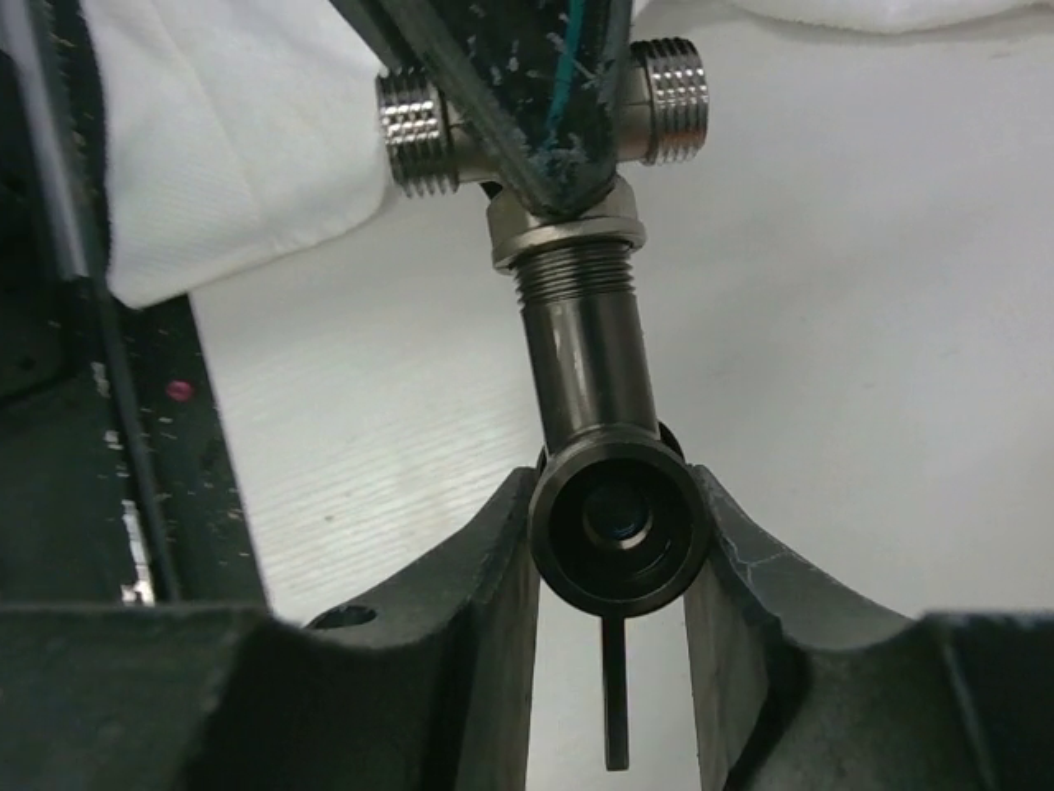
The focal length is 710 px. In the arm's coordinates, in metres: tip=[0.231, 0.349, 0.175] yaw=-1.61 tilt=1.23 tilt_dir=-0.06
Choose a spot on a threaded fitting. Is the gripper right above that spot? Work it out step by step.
Threaded fitting: at (667, 56)
Where the gripper would land: (611, 478)
Gap right in the picture ≈ 0.007 m
Gap up in the picture ≈ 0.054 m
Picture right, in the arm's axes = (cos(yaw), sin(yaw)) = (cos(-1.61), sin(-1.61)) = (-0.039, -0.999)
Picture up, in the arm's axes = (-sin(yaw), cos(yaw)) = (0.999, -0.039)
Move = gap right × picture right + gap up × picture up = 0.007 × (-0.039, -0.999) + 0.054 × (0.999, -0.039) = (0.054, -0.009) m
Target = tip + move = (0.231, 0.349) + (0.054, -0.009) = (0.285, 0.340) m
Length of the move = √(0.054² + (-0.009)²) = 0.055 m
Lined up (within 0.02 m)? 0.055 ≥ 0.02, so no
